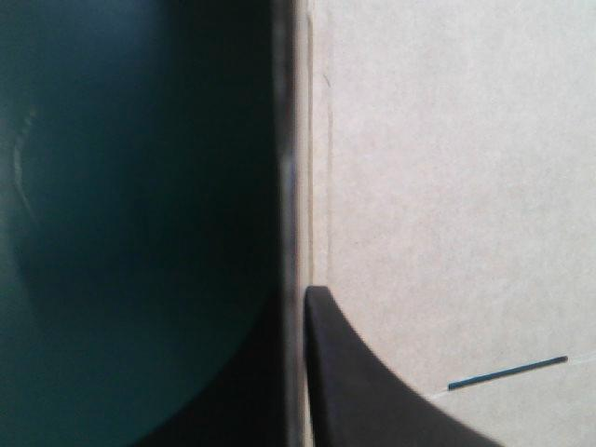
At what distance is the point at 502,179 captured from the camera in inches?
6.67

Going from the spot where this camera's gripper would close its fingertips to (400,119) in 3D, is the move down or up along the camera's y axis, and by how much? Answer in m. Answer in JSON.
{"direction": "up", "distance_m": 0.058}

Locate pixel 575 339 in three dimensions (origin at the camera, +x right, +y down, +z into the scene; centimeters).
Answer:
(12.4, 6.2, 20.6)

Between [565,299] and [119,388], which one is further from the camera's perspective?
[565,299]

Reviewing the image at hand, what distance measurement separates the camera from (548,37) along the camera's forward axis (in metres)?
0.159

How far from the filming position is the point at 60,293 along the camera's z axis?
0.428ft

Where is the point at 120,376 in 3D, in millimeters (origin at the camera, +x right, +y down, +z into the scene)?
(-53, 54, 143)

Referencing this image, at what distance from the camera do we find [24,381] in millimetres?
135

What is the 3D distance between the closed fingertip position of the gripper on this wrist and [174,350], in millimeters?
50

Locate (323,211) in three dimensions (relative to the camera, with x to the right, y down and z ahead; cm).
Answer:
(1.0, 0.4, 15.0)

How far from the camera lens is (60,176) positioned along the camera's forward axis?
122mm

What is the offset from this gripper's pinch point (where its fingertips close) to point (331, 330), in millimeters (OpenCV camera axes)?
(6, -6, -28)

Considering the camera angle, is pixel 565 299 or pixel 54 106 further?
pixel 565 299

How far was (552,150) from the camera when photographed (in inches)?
6.81

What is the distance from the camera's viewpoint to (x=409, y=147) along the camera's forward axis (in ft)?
0.504

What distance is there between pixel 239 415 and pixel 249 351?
0.067ft

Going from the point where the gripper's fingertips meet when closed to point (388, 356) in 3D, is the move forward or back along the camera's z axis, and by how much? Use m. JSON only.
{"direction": "forward", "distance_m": 0.055}

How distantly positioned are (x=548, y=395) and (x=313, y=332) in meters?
0.174

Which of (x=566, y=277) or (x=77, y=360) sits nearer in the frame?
(x=77, y=360)

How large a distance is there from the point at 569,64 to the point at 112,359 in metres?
0.182

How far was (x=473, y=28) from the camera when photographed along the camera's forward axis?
0.149 m

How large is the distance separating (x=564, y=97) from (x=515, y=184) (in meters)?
0.035

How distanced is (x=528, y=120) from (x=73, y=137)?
0.148 m

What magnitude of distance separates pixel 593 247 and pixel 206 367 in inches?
6.42

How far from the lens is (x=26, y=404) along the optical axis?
0.136 m
